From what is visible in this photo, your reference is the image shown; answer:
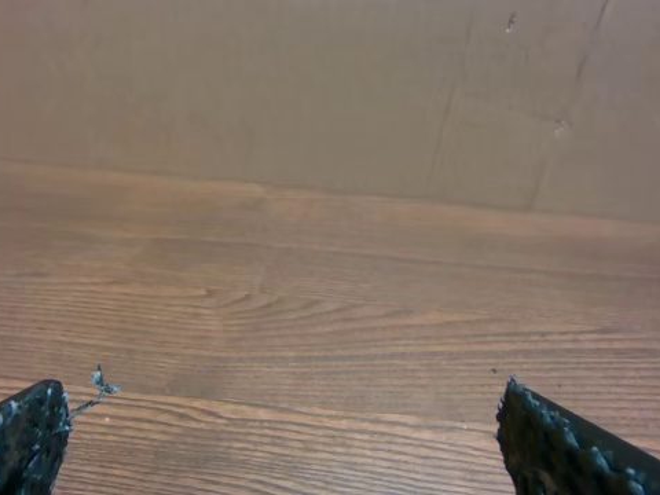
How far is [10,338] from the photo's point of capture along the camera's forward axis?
12.34 inches

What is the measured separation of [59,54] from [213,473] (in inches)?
21.41

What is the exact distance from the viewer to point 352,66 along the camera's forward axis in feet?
1.815

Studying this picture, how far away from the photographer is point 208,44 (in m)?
0.534

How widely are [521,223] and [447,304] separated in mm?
242

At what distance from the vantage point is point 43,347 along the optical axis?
1.022 ft

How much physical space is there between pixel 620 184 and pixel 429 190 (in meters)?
0.256

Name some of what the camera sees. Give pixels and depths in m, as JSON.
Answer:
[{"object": "cardboard wall", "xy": [263, 83], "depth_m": 0.559}]

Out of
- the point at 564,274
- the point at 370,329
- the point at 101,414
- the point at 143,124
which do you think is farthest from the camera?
the point at 143,124

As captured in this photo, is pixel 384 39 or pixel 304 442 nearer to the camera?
pixel 304 442

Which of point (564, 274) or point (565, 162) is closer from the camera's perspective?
point (564, 274)

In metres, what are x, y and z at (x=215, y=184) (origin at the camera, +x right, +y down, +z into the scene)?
(-0.157, -0.085, 0.600)

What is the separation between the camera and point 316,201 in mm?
592

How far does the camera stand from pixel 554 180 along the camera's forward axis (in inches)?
24.90

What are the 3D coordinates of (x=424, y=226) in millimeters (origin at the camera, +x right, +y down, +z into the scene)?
(114, -26, 562)

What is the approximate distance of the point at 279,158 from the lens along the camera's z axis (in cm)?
60.8

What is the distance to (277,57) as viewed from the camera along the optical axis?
54.4 centimetres

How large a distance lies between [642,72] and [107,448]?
68.0 cm
